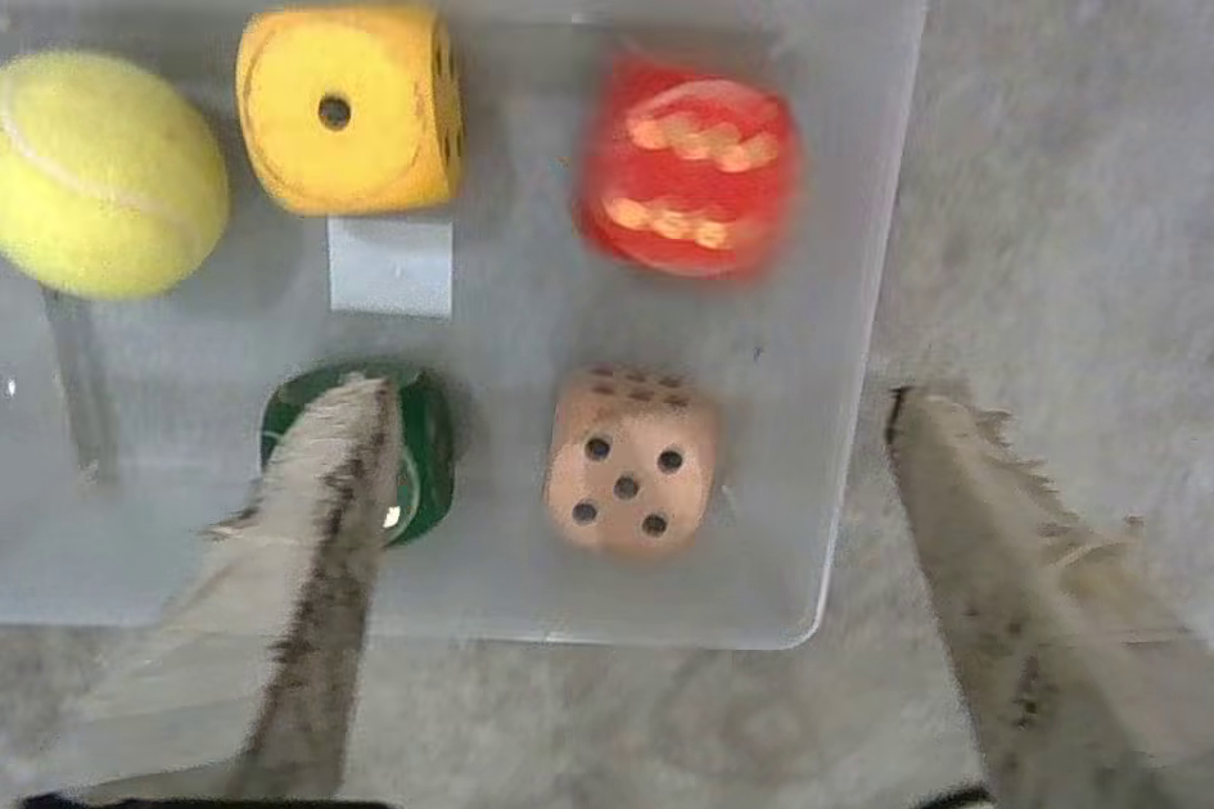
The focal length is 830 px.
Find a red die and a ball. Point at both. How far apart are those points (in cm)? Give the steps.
Red die: pixel (687, 166), depth ~ 22.4 cm
Ball: pixel (90, 172), depth ~ 22.0 cm
Offset in the image plane ~ 16.1 cm
Depth offset = 22.4 - 22.0 = 0.4 cm
Straight-line distance = sqrt(offset in the image plane**2 + depth offset**2) = sqrt(16.1**2 + 0.4**2) = 16.1 cm
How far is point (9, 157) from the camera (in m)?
0.217
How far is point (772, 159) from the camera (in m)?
0.226
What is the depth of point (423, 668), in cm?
33.9
